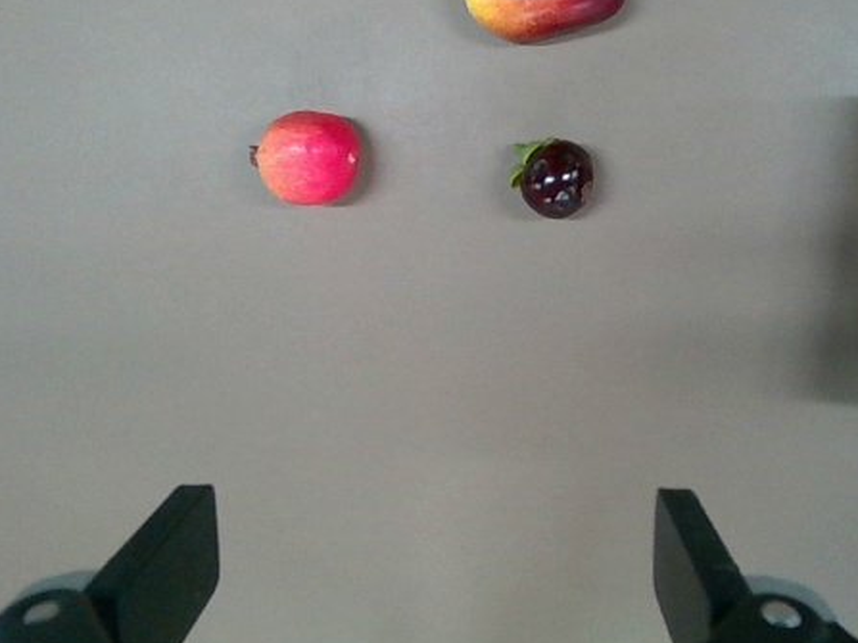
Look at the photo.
Q1. Is a rightward move in the image the correct choice for getting from the red fruit at x=308, y=156 to the small dark fruit at x=555, y=175?
(A) no
(B) yes
A1. (B)

Q2. Suppose the camera were aimed squarely at the small dark fruit at x=555, y=175. Which way, right or left, should it pan to center the red fruit at x=308, y=156?
(A) left
(B) right
A2. (A)

